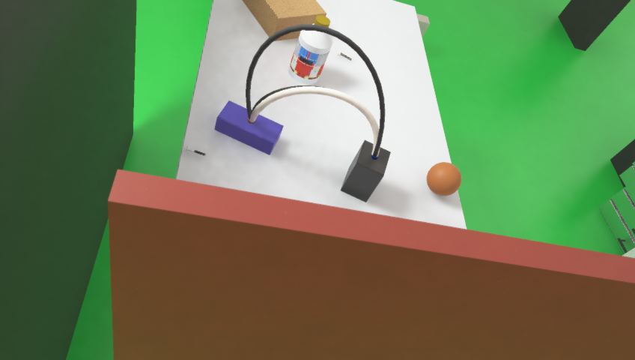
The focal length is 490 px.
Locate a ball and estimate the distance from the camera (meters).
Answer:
[444, 178], 0.928 meters

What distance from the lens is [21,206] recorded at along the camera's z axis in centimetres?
74.2

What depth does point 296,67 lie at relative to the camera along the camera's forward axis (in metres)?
1.032

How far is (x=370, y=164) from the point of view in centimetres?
84.8

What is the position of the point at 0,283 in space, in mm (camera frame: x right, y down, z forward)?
(-460, 150, 713)

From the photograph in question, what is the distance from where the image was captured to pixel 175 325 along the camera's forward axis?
1.194ft

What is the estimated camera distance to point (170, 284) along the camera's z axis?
31.2 centimetres

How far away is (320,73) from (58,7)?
1.654 feet

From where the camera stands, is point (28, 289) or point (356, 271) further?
point (28, 289)

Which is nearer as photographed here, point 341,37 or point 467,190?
point 341,37

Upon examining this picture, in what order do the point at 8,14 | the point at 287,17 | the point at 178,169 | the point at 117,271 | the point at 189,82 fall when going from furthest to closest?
the point at 189,82 > the point at 287,17 > the point at 178,169 > the point at 8,14 > the point at 117,271

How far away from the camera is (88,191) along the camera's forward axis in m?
1.214

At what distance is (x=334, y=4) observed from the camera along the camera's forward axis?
1.283 meters

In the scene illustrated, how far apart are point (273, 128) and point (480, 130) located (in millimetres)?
1847

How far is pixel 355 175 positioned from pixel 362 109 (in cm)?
12.1

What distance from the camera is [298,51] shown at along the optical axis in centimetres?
100.8

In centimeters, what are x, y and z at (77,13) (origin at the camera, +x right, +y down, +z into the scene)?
(-41.4, -28.6, 84.8)

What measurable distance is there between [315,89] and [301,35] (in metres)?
0.249

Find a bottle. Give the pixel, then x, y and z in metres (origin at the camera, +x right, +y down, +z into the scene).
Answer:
(311, 53), at (-0.013, -0.255, 0.993)
